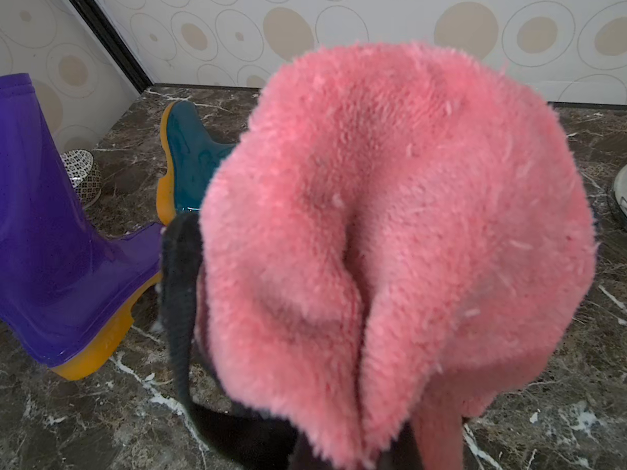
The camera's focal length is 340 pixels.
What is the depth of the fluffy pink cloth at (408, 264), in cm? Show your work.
True size ≈ 8.9 cm
Endpoints: (227, 160), (553, 348)
Size in pixels = √((553 − 227)² + (348 − 160)²) = 376 px
Depth = focal length × true size / size in pixels = 340 × 8.9 / 376 = 8.0 cm
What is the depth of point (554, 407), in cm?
35.2
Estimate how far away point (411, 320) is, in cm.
6.9
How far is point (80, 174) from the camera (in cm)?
59.0
